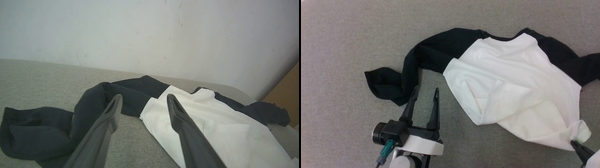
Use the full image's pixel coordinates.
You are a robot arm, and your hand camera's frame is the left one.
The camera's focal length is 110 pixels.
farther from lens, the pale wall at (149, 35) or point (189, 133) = pale wall at (149, 35)
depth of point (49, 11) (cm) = 38.5
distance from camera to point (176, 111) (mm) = 83
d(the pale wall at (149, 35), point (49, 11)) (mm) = 369
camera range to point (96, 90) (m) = 0.200
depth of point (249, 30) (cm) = 55.4
